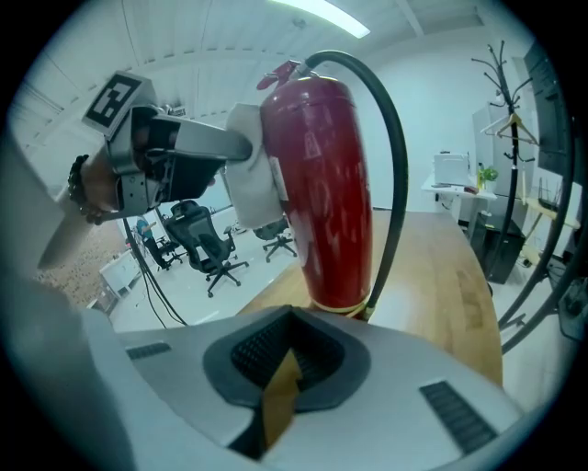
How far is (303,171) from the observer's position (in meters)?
0.13

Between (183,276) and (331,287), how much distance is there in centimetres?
298.3

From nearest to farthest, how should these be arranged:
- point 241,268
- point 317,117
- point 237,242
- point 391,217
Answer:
point 317,117 < point 391,217 < point 241,268 < point 237,242

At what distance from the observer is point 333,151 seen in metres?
0.12

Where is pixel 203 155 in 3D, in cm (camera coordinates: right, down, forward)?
(-8.7, -7.5, 11.0)

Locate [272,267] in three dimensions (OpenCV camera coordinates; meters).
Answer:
(-0.273, 0.438, 1.773)

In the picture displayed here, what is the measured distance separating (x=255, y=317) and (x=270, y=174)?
143 millimetres

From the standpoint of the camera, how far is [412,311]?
21.3cm

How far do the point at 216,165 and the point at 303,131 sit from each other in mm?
108

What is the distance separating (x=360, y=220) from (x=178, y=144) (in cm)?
20.2

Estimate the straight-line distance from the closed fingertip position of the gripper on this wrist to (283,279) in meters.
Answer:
0.34

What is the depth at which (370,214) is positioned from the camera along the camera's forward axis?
16.1 centimetres

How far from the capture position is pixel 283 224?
1764mm

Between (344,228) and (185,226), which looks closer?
(344,228)

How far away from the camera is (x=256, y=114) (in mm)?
121

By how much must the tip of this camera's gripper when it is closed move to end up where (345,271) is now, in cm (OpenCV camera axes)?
(7.8, -0.2, 7.0)

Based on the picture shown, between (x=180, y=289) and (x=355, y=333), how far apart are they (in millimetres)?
2694

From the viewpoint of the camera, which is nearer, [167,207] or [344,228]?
[344,228]

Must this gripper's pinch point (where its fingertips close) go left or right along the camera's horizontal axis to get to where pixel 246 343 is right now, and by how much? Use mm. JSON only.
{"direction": "left", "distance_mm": 18}

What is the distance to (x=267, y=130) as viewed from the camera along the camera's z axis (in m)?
0.13

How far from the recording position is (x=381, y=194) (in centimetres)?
214.7

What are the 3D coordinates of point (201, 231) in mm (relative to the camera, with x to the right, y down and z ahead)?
(-944, -25, 1276)

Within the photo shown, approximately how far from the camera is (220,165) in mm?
147

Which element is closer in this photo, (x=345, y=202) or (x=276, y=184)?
(x=345, y=202)

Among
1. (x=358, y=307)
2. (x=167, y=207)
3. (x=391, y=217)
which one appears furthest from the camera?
(x=167, y=207)

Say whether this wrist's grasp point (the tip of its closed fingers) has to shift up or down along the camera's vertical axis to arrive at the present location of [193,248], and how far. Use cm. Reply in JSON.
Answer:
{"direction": "down", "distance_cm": 10.7}

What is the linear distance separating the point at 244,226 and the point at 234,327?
120mm
